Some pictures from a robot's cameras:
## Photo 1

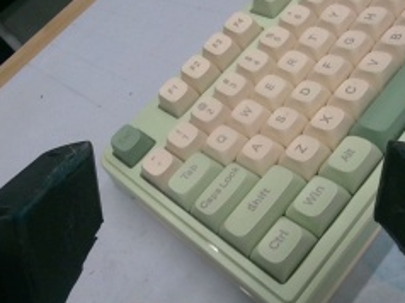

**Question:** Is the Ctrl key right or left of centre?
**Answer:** Right

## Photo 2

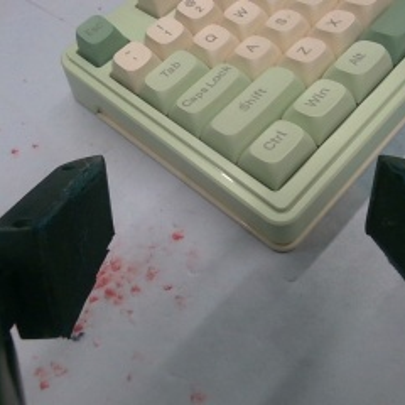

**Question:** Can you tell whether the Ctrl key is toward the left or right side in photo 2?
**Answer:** Right

